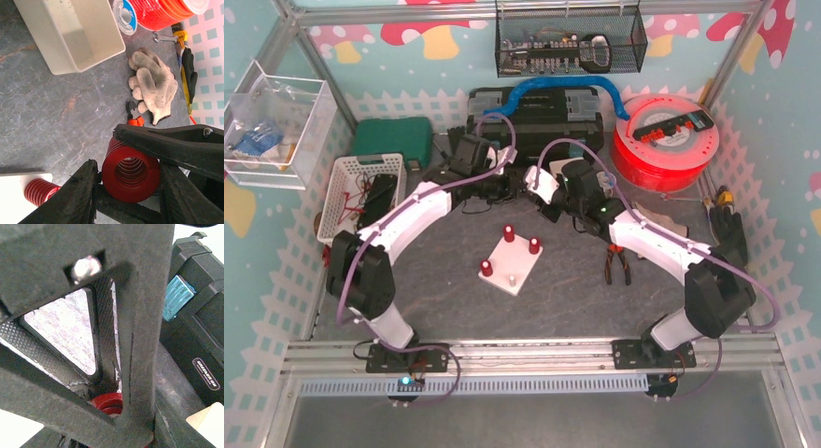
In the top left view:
- Please say distance from gripper finger tip until the large spring at column 130, row 173.
- 0.5 cm
